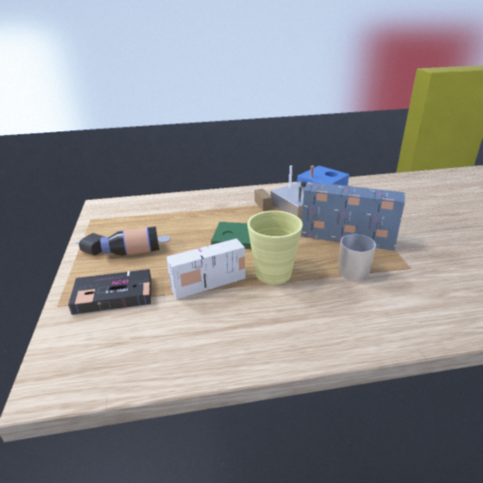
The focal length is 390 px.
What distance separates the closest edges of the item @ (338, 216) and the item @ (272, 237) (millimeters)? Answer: 89
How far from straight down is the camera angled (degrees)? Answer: 58
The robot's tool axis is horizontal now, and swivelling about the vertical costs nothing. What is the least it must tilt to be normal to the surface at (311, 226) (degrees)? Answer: 0
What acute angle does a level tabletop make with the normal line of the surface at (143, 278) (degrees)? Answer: 90
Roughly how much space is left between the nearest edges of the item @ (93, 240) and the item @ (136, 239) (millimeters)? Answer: 6
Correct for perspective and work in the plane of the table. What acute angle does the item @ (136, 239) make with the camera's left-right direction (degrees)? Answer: 14
